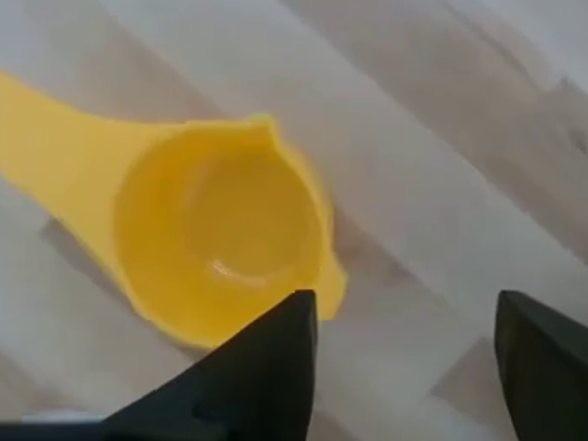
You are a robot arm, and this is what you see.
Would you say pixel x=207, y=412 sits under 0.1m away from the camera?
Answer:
Yes.
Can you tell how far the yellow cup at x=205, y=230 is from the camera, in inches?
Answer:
8.3in.
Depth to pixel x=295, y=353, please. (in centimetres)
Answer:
8.4cm.
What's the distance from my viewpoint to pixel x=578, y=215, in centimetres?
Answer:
18.4cm.
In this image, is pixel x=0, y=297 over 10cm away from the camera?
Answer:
Yes.
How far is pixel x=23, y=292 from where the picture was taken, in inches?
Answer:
9.5in.
